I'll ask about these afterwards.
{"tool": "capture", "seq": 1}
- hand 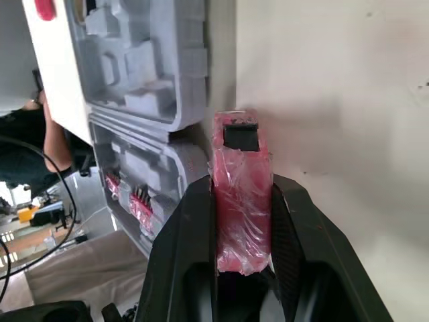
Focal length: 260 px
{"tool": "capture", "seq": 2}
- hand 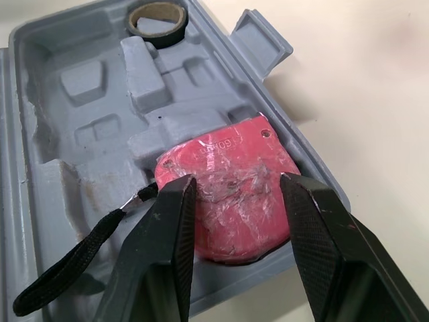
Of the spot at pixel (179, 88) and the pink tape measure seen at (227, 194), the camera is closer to the pink tape measure seen at (227, 194).
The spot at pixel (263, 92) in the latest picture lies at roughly 123mm from the camera.
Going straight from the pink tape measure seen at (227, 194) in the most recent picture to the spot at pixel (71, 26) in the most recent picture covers 162mm.
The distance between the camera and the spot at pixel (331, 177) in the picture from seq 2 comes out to 98mm.
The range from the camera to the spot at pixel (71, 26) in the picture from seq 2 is 175mm.
